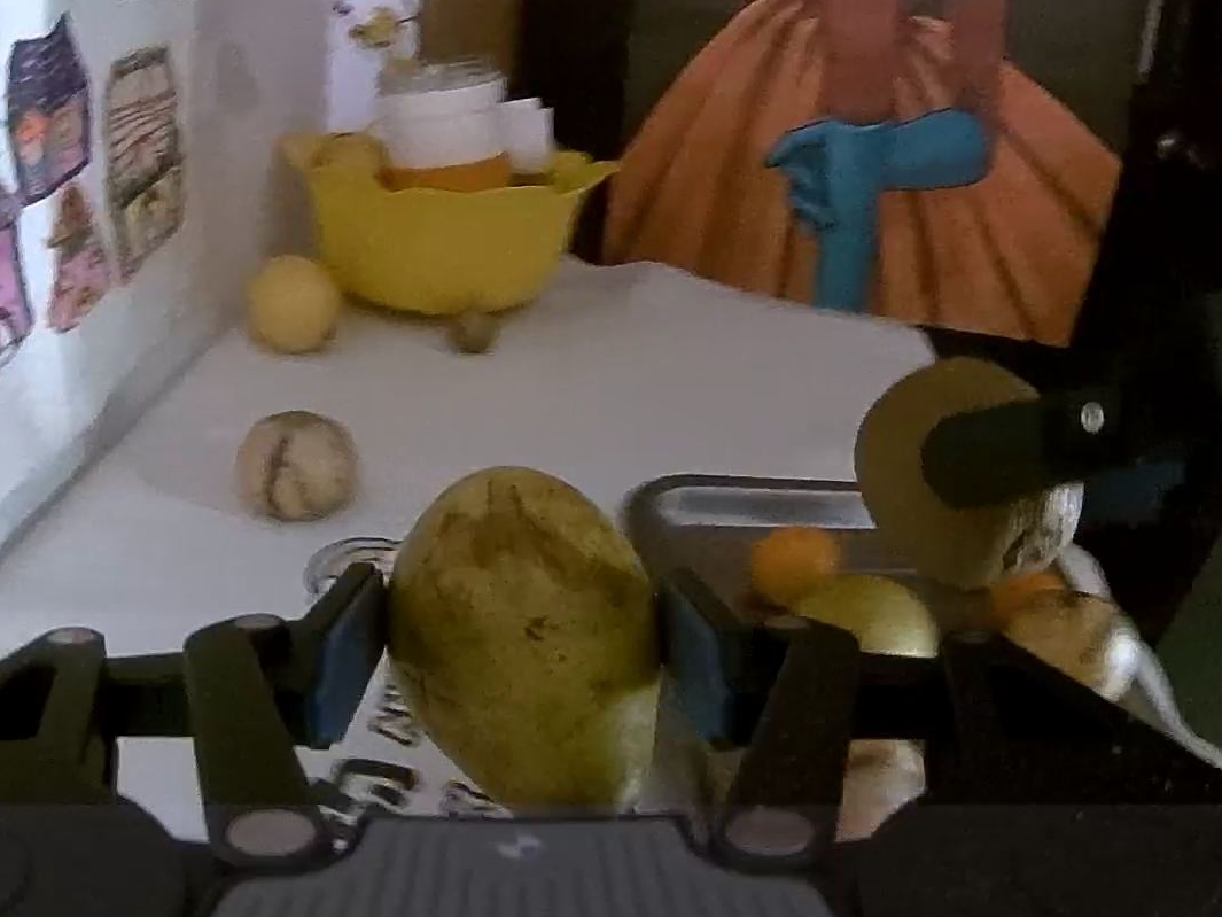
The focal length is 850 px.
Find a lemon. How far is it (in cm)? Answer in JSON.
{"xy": [293, 302], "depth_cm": 47.1}
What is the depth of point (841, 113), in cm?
81.8
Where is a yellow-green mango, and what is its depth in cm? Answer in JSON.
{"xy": [526, 635], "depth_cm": 13.3}
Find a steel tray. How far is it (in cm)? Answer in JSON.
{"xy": [744, 503], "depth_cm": 37.6}
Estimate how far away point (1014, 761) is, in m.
0.062
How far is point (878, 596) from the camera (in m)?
0.253
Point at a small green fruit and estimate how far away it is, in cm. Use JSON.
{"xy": [476, 331], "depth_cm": 50.9}
